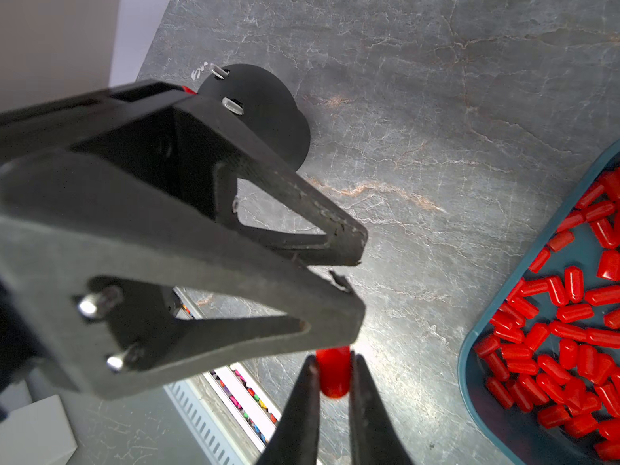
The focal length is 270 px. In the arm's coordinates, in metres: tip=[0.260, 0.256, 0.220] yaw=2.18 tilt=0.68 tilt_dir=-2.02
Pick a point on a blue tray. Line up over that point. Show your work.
Blue tray: at (536, 444)
Spot straight below the gripper: (332, 373)
Offset right in the picture ≈ 0.104 m
Offset up in the picture ≈ -0.102 m
Picture right, in the arm's axes = (cos(yaw), sin(yaw)) = (cos(2.18), sin(2.18)) = (-0.572, 0.820)
Picture up, in the arm's axes = (-sin(yaw), cos(yaw)) = (-0.820, -0.572)
Move = offset right · picture right + offset up · picture up = 0.104 · (-0.572, 0.820) + (-0.102) · (-0.820, -0.572) = (0.024, 0.144) m
New position = tip + move = (0.260, 0.256) + (0.024, 0.144) = (0.284, 0.400) m
Distance to move = √(0.024² + 0.144²) = 0.146 m
Lined up before moving (within 0.02 m)? 0.146 ≥ 0.02, so no
